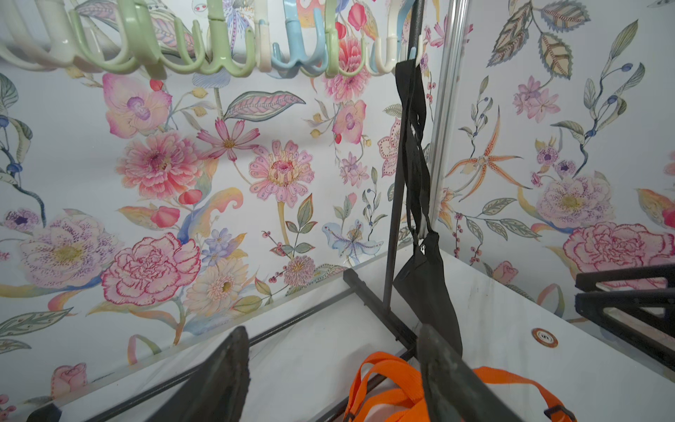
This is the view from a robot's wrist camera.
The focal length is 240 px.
Pixel (343, 228) is at a depth of 670 mm.
Of pixel (361, 48) and pixel (143, 153), the shallower in depth is pixel (143, 153).
The camera is separated from pixel (554, 151) by 512 mm.
Looking at pixel (579, 397) and pixel (547, 160), the camera sits closer to pixel (579, 397).
The distance between the lens and pixel (77, 203) is 359 mm.
In the real scene, pixel (547, 160) and pixel (343, 228) are separated by 496 mm, point to point.
The real-world distance between pixel (143, 153) and pixel (579, 397) is approximately 799 mm.
